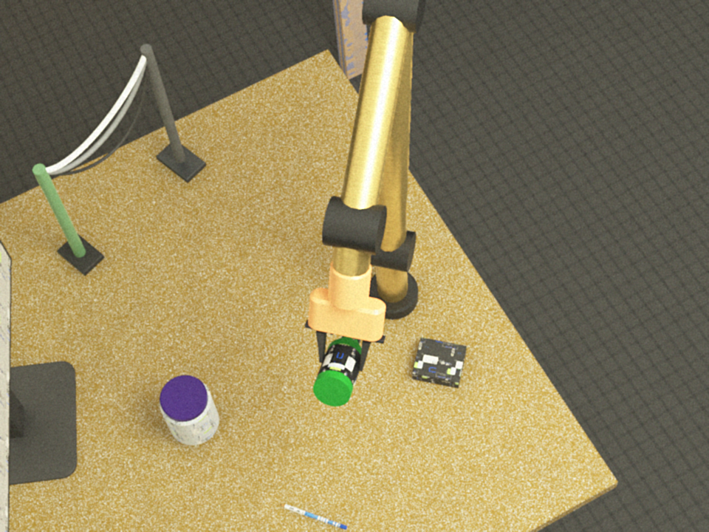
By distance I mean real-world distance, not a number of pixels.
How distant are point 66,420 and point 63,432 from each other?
23mm

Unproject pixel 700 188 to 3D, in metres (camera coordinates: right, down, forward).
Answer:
(0.900, -0.203, 3.554)

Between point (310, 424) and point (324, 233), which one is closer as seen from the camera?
point (324, 233)

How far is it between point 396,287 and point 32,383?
670mm

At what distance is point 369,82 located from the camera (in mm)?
1867

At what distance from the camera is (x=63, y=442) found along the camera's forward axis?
2.372 metres

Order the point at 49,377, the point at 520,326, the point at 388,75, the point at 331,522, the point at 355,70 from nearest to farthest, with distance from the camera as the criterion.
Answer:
the point at 388,75
the point at 331,522
the point at 49,377
the point at 520,326
the point at 355,70

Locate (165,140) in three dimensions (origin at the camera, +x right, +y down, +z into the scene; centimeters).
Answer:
(-36.9, -24.6, 266.4)

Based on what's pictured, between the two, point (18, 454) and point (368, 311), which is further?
point (18, 454)

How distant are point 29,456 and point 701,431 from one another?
1.644 m

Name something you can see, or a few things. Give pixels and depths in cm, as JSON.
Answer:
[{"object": "jar", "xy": [188, 410], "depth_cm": 226.8}, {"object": "box", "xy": [439, 362], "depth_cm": 238.4}]

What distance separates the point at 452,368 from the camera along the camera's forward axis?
2377 millimetres

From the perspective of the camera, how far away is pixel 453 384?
237.7cm

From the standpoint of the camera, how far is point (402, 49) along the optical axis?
187.2 centimetres

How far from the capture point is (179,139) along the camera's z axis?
255.9 cm

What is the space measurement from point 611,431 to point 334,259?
1540 millimetres

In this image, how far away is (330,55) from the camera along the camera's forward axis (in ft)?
8.981

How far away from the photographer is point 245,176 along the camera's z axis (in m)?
2.616
